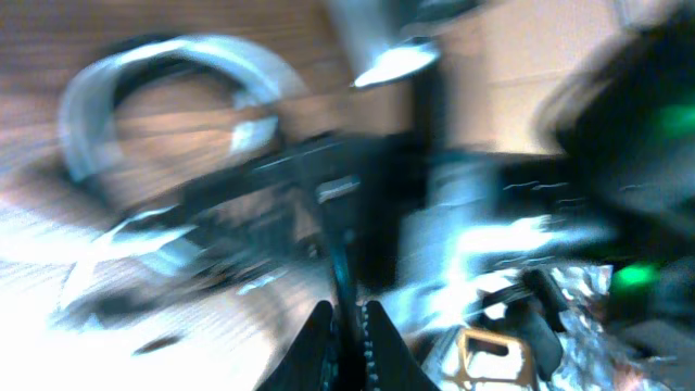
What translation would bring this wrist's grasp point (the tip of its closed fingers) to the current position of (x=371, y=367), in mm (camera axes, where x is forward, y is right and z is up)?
(-34, 5, 4)

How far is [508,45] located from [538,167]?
717 mm

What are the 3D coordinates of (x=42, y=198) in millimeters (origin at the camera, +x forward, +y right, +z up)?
(204, -179, -1)

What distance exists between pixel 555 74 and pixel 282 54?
0.613 m

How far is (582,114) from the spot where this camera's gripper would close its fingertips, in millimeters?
106

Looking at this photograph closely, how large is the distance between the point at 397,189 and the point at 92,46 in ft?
0.737

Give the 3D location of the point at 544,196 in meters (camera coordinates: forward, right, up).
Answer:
(0.136, 0.075, 0.000)

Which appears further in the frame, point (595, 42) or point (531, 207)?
point (595, 42)

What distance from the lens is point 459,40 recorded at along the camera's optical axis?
26.07 inches

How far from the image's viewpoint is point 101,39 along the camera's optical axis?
0.737 feet

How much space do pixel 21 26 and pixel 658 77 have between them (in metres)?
0.296

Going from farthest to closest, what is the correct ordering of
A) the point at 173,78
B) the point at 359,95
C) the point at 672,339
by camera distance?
the point at 359,95 > the point at 173,78 > the point at 672,339

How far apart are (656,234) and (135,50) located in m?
0.304

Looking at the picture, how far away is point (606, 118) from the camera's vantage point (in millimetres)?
115

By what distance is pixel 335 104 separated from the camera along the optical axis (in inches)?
15.73

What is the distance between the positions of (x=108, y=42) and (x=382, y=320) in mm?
256

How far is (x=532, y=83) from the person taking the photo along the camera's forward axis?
2.413ft

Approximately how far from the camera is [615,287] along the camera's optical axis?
0.144m

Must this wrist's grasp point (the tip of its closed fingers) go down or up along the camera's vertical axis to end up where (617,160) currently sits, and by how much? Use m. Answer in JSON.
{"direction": "up", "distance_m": 0.046}

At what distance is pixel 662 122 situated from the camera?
0.343 ft

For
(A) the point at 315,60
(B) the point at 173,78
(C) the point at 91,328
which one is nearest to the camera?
(C) the point at 91,328

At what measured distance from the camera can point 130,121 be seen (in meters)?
0.239

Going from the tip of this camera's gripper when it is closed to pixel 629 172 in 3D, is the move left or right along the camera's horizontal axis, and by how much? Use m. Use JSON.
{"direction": "right", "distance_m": 0.093}

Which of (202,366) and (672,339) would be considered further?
(202,366)

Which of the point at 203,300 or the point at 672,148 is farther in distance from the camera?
the point at 203,300

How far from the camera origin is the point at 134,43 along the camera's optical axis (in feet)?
0.784

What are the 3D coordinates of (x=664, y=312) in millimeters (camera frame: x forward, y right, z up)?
(133, 120, -44)
